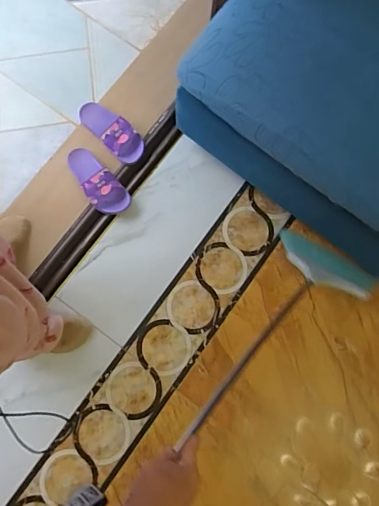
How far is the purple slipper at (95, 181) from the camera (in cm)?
116.9
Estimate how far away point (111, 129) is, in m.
1.175
